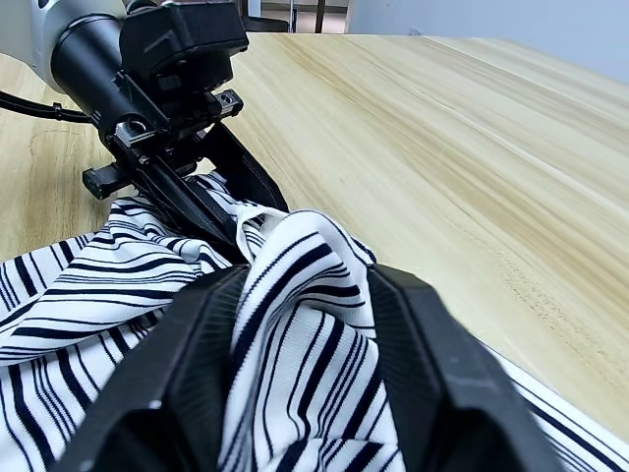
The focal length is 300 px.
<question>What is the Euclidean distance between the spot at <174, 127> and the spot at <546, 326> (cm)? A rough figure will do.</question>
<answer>Estimated: 22 centimetres.</answer>
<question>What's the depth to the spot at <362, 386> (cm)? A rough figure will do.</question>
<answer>The depth is 12 centimetres.</answer>
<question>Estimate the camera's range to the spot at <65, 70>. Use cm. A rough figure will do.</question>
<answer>16 centimetres.</answer>
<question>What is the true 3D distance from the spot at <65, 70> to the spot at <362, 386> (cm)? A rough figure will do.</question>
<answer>Around 22 centimetres.</answer>
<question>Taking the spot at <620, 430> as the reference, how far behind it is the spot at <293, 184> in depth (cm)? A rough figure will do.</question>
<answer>Roughly 11 centimetres farther from the camera.</answer>
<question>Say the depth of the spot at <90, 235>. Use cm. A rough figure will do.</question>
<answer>Looks like 17 centimetres.</answer>
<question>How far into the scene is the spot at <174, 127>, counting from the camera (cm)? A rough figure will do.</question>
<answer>Maybe 15 centimetres.</answer>
